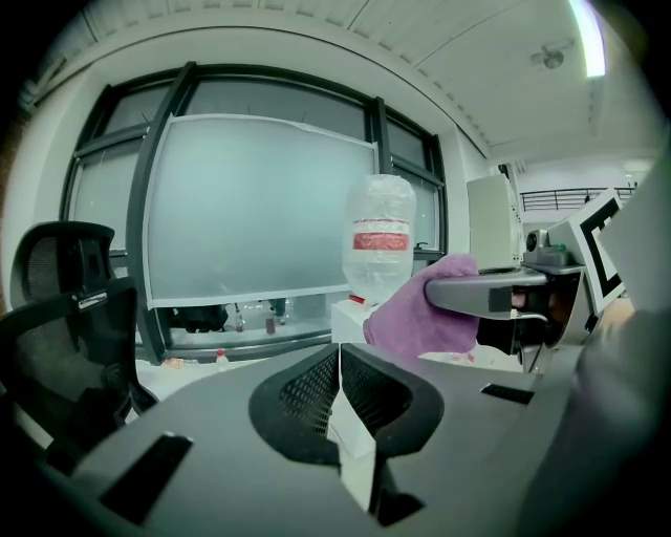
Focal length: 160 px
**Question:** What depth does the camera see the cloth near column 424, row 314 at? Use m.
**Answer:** The camera is 0.14 m from the cloth near column 424, row 314.

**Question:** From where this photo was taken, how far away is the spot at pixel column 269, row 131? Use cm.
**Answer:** That's 83 cm.

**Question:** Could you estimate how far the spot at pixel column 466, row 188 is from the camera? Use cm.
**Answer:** The depth is 127 cm.

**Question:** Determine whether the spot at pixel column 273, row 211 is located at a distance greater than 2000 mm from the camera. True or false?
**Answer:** False.

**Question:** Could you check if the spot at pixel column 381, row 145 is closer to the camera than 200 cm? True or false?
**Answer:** True.

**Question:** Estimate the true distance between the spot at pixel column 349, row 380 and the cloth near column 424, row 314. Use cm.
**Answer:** 9 cm

